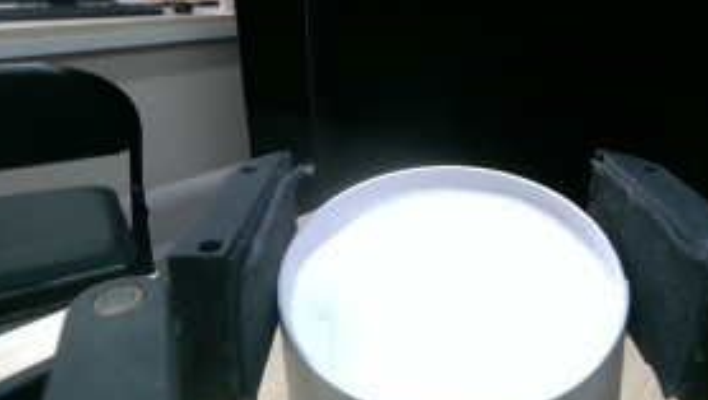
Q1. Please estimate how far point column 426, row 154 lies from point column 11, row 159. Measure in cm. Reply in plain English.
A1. roughly 89.1 cm

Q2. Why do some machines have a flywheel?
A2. A flywheel stores rotational energy and helps keep the machine turning at a steady speed.

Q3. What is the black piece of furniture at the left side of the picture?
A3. A chair

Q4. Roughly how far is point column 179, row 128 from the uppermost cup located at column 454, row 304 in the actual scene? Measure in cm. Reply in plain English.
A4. Just about 168.4 cm.

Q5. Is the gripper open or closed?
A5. Open, around a round object

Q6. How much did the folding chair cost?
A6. Can't tell from the photo

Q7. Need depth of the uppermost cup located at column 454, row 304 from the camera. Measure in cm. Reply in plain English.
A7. 8.3 cm, roughly.

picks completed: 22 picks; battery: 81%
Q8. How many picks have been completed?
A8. 22 picks

